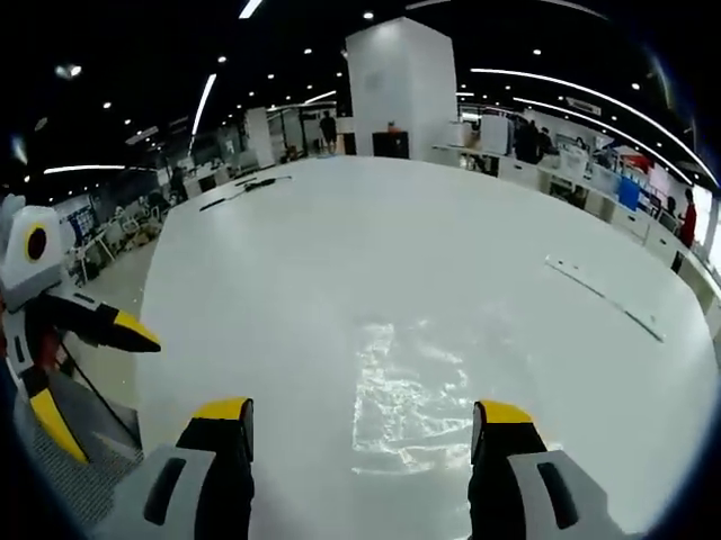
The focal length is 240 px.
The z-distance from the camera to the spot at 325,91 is 4.20 meters.
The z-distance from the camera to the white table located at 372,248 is 0.37 meters.
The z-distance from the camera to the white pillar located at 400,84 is 1.78 meters.
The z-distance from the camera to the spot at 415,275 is 0.31 meters.
